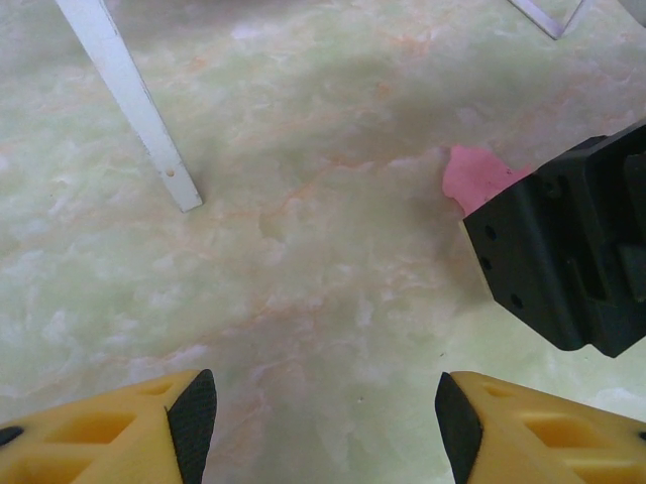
What's the spatial distance between the white shelf leg at [131, 101] and the point at [472, 177], in m?
About 0.155 meters apart.

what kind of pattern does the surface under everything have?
It has a cloudy, marble-like pattern in pale green and cream with orange-pink veins.

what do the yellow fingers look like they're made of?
They look like molded or printed plastic.

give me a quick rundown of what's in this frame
Two yellow gripper fingers with dark pads reach in from the bottom corners over a pale marbled surface. A black blocky part on the right partly covers a pink item. White strips show at the upper left and top right.

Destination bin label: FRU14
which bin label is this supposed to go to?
It should go to the bin labeled FRU14.

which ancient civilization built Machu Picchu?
The Inca

